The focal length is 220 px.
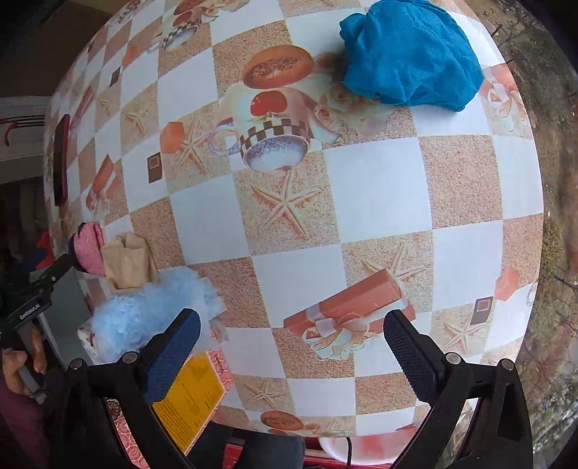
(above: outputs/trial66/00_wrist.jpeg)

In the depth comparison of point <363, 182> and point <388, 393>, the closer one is point <363, 182>.
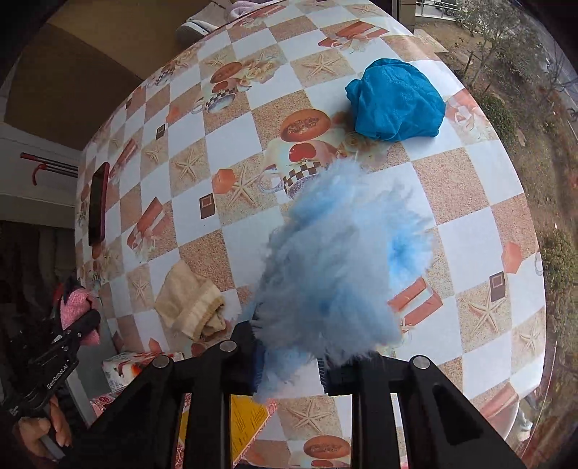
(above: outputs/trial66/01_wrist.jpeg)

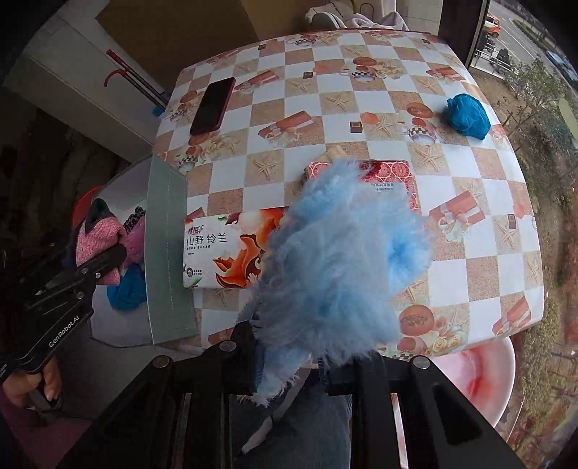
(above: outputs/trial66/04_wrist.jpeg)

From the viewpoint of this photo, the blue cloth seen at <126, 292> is 0.325m away.
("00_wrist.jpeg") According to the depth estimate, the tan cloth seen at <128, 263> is 0.170m from the camera.
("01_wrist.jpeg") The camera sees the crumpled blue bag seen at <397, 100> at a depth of 0.132m.
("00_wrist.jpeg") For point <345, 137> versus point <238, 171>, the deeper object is point <238, 171>.
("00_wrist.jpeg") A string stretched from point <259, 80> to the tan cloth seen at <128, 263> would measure 0.195m.
